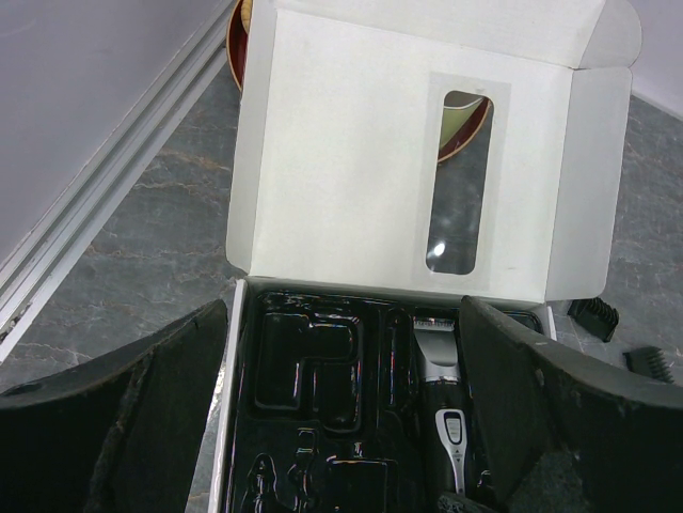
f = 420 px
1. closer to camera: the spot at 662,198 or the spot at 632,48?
The spot at 632,48.
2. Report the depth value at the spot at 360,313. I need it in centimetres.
Around 36 centimeters.
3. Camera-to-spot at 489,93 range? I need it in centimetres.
Around 35 centimeters.
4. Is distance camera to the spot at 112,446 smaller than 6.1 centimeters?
No.
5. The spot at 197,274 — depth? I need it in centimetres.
Around 38 centimeters.
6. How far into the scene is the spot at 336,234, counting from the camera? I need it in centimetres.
Around 33 centimeters.
